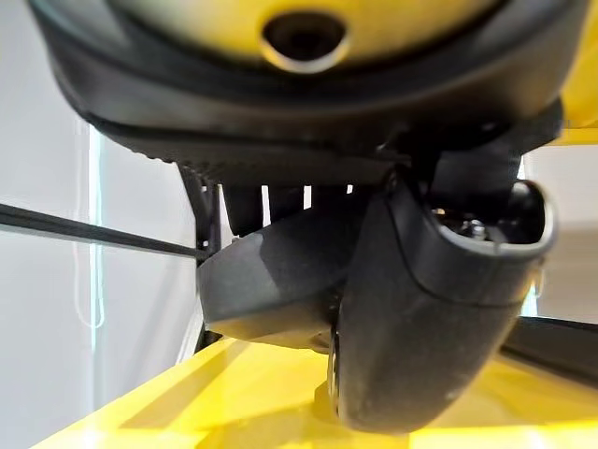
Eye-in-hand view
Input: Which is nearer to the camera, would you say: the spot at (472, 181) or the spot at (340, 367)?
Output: spot at (472, 181)
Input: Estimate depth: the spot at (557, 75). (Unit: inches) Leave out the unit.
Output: 2
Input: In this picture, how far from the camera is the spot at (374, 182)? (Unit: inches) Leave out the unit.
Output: 3
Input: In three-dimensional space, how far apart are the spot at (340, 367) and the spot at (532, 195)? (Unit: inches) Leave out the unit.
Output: 3
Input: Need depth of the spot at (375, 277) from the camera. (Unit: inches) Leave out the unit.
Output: 3
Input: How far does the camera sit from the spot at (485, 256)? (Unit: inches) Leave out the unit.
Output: 2
